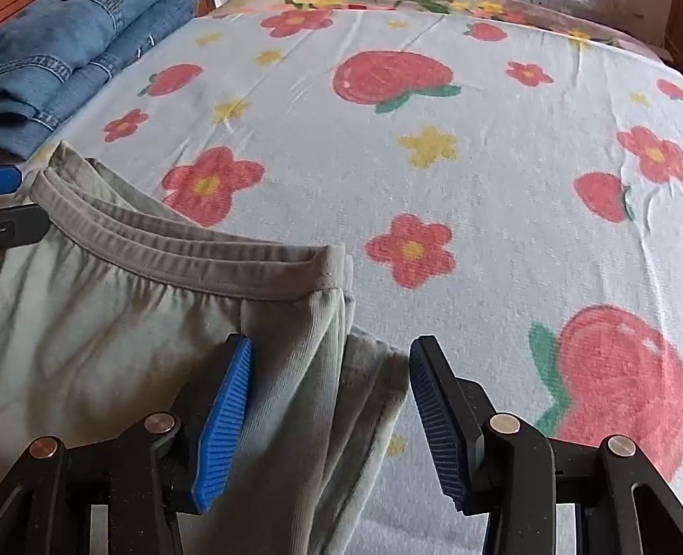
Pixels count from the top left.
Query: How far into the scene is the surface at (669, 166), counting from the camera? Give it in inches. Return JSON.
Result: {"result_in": 8}
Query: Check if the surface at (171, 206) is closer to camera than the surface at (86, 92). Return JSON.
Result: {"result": true}
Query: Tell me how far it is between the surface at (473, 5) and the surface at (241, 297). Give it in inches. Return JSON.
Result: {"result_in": 54}
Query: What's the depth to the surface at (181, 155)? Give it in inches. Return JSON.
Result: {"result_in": 9}
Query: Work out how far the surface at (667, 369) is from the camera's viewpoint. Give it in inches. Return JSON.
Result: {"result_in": 5}
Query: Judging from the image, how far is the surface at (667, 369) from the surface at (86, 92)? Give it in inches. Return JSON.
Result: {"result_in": 17}
